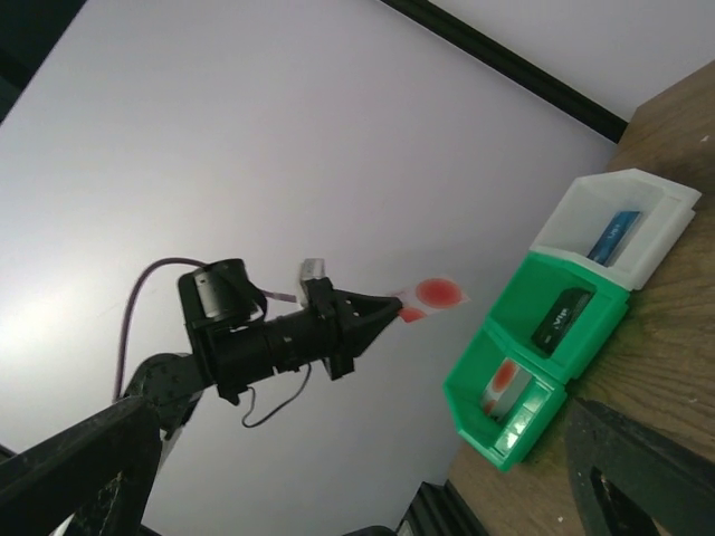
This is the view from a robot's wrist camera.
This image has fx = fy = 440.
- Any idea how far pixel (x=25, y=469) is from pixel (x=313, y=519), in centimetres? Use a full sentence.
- Measured in 3D, the distance from pixel (x=25, y=469) to pixel (x=313, y=519) is 77 cm.
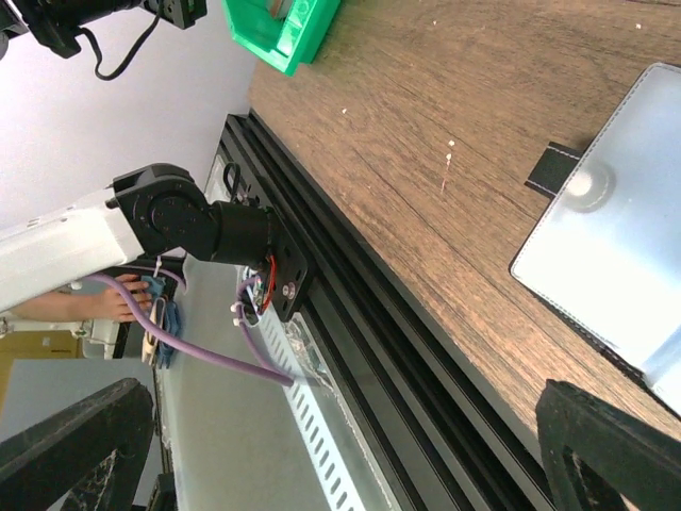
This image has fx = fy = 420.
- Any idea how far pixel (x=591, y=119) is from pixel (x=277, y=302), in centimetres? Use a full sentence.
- Measured in 3D, the distance from pixel (x=591, y=119) to pixel (x=277, y=302) is 30 cm.
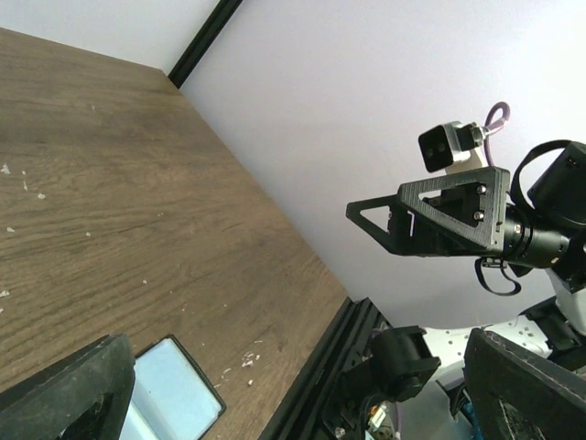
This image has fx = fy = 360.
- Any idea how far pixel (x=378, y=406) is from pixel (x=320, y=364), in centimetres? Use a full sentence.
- Measured in 3D, the distance from pixel (x=378, y=406) to pixel (x=320, y=364) is 13 cm.
